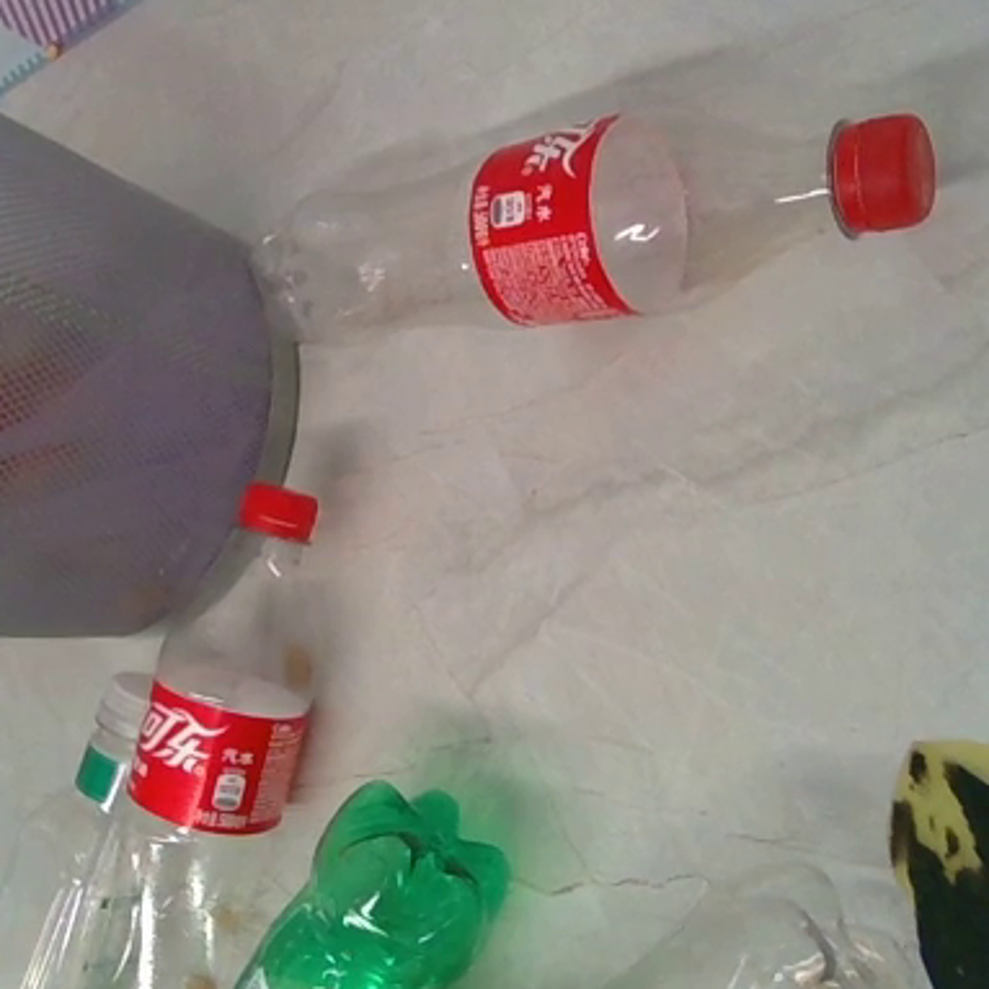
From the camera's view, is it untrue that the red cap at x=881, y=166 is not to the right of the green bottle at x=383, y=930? yes
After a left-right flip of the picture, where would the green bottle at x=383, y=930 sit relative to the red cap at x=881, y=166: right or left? right
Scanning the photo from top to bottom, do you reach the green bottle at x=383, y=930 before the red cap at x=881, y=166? no
